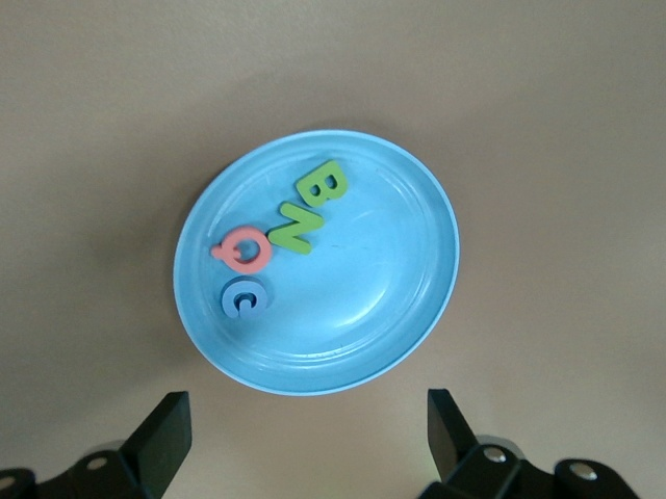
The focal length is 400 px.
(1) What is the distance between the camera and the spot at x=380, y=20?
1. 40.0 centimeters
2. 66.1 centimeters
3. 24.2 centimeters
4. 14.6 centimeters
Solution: 3
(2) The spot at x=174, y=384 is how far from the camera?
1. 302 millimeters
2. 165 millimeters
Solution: 1
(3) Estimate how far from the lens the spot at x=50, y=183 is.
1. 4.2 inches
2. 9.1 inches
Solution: 2
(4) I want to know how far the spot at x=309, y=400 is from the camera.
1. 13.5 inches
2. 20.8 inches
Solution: 1
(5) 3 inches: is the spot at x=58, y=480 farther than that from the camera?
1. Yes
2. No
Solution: 1
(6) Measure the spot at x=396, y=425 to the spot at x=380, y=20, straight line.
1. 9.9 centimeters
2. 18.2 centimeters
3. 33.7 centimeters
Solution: 3
